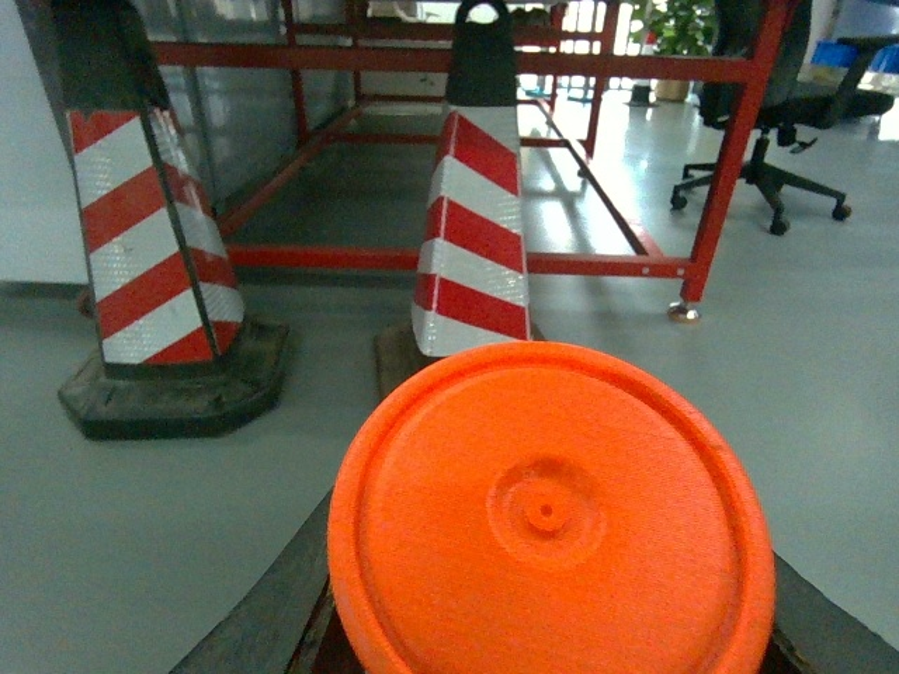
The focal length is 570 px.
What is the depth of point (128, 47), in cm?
79.4
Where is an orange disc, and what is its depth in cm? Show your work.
Location: (541, 513)
Edge pixels: (332, 508), (759, 508)
Apparent size = 759 - 332 = 427 px
True size ≈ 4.9 cm
Distance = focal length · true size / apparent size = 570 · 4.9 / 427 = 6.5 cm
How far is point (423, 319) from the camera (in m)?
1.016
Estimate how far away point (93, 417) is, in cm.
92.6
